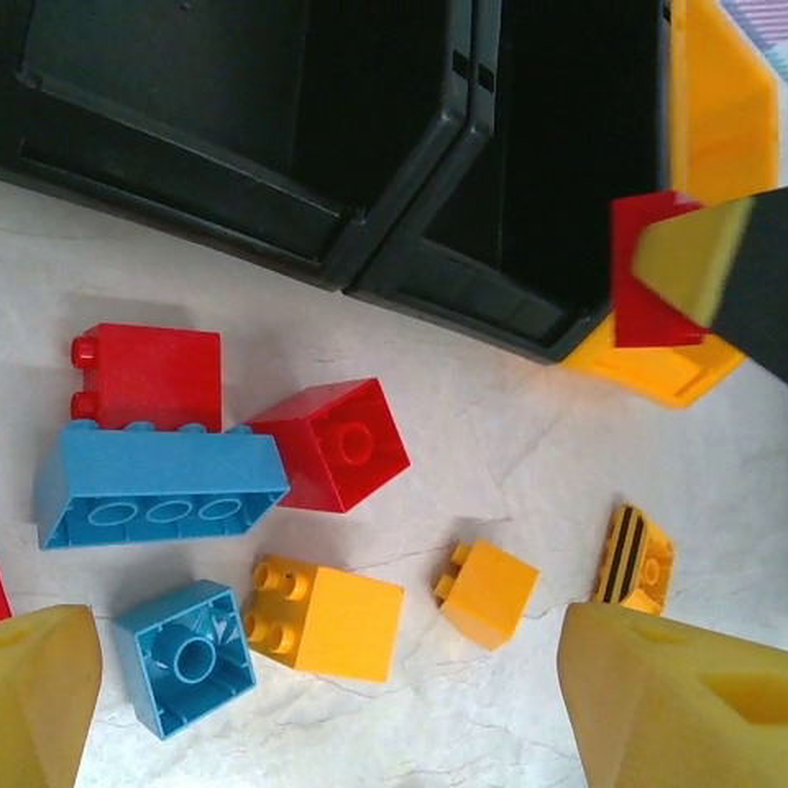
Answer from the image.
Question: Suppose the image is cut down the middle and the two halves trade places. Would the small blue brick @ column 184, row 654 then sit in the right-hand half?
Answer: yes

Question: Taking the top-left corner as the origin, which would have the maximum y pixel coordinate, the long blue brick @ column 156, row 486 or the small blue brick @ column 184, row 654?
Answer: the small blue brick

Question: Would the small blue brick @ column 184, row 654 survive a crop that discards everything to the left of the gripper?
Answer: no

